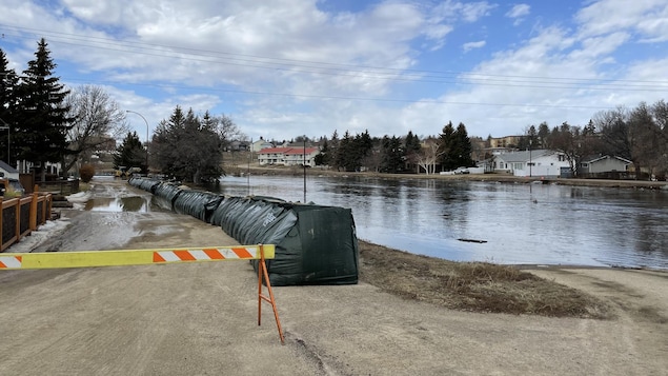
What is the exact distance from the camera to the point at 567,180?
72.6 meters

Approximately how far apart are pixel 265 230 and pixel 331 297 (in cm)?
278

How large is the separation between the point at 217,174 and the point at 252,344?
5756 centimetres

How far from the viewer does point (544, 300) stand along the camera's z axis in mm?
7184

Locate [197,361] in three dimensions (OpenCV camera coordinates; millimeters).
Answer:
(-1388, 1762, 4688)

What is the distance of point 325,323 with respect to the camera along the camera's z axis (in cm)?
601

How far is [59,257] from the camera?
15.5 ft

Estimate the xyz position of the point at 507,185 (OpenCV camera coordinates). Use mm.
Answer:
(25344, -307, 67438)

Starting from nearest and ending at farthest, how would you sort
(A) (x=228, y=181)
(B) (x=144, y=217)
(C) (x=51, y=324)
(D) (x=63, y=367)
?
(D) (x=63, y=367), (C) (x=51, y=324), (B) (x=144, y=217), (A) (x=228, y=181)

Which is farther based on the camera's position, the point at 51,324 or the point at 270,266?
the point at 270,266

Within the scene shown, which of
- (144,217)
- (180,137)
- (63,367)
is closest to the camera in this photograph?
(63,367)

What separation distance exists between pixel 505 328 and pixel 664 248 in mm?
15744

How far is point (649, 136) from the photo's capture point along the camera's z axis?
65375 millimetres

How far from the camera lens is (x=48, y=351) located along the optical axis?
485cm

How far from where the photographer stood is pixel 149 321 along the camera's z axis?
5953 mm

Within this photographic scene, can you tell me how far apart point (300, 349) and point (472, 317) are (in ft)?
8.73

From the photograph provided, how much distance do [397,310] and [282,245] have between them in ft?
7.86

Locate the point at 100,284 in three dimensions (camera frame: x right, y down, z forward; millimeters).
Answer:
(-4037, 1673, 7984)

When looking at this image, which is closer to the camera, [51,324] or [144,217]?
[51,324]

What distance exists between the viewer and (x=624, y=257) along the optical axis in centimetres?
1581

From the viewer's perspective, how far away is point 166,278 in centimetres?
855

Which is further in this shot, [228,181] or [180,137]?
[228,181]

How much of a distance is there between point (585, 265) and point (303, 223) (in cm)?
1001
